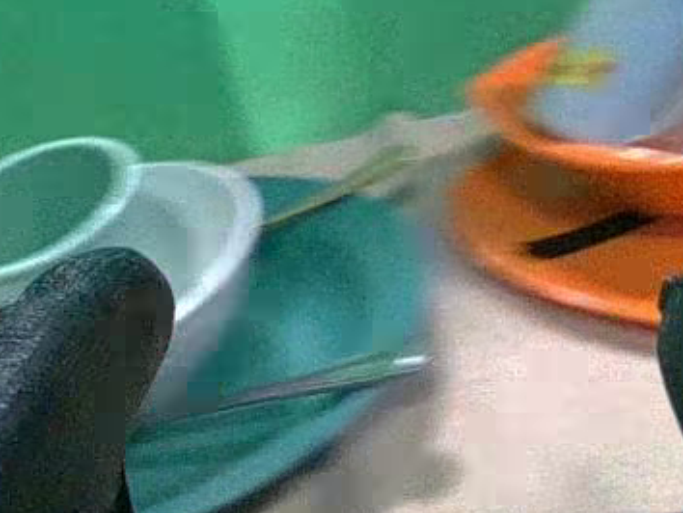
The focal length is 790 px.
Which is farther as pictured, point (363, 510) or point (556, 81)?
point (556, 81)

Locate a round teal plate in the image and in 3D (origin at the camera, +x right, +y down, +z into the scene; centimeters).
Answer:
[321,326], at (-0.8, 2.8, 31.8)

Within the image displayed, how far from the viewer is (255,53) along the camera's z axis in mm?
473

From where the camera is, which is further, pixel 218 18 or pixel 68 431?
pixel 218 18

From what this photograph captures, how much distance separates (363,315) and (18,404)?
24.2 centimetres

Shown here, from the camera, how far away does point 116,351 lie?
0.283ft

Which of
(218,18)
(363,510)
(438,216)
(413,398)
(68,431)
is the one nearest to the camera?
(68,431)

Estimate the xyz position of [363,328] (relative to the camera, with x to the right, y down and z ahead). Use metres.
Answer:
(0.008, 0.027, 0.299)

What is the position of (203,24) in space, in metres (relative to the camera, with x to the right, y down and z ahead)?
(-0.082, -0.138, 0.463)

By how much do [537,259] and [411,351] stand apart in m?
0.100

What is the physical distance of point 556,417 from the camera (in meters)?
0.265

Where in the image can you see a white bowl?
[176, 249]

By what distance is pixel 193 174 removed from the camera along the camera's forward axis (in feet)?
1.088

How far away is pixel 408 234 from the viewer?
323mm

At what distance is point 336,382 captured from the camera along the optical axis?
0.254 metres

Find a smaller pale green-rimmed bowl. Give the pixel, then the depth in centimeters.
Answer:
(31, 201), 30.4 centimeters

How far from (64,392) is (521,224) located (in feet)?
0.997

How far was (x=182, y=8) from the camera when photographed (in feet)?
1.502

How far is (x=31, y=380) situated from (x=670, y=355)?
0.074m

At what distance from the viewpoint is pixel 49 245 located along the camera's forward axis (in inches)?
12.10
